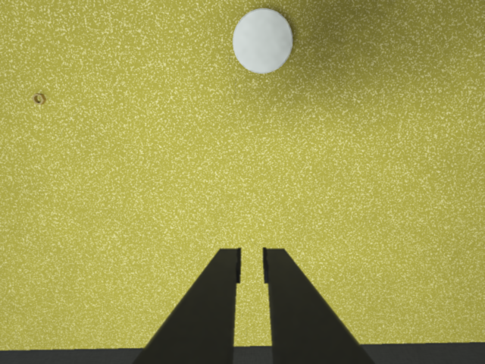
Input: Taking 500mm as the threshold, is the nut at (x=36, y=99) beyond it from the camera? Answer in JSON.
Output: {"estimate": false}
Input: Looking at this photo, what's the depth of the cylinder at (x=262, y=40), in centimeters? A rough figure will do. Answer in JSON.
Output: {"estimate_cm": 28}
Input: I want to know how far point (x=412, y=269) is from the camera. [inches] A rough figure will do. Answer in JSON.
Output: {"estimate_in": 15}
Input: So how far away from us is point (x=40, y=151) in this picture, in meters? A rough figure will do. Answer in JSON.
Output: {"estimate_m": 0.34}
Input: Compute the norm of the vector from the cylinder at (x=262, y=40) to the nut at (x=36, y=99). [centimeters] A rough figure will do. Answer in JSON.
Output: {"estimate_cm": 22}
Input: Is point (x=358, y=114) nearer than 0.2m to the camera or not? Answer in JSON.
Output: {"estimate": false}
